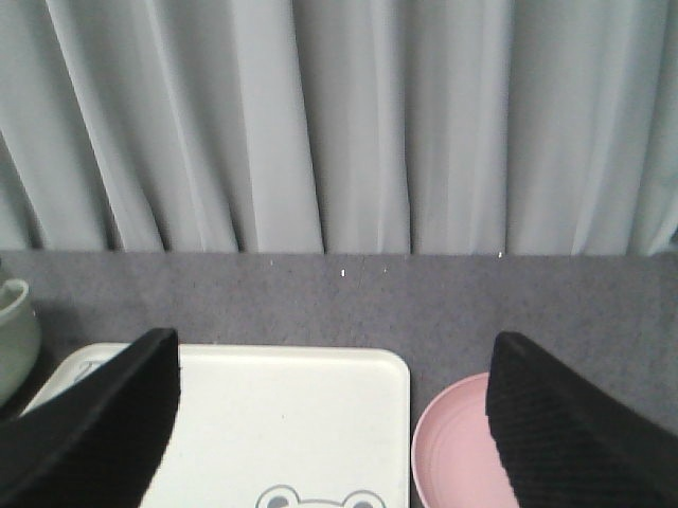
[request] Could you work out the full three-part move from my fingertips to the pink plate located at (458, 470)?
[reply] Looks like 105 millimeters right, 272 millimeters down and 244 millimeters forward.
